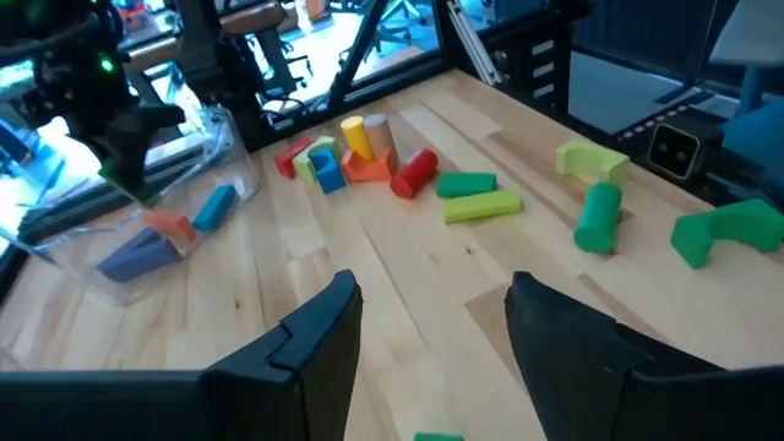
If the arm was aimed at the red cylinder located at (418, 172) but stopped at the green cylinder located at (597, 224), on which side of its target did it miss, right or left?
Options: right | left
Answer: right
In a left-right flipped copy of this picture, which side would the green cylinder located at (597, 224) be on relative to the red cylinder located at (418, 172), right or left?
Options: right | left
Answer: left
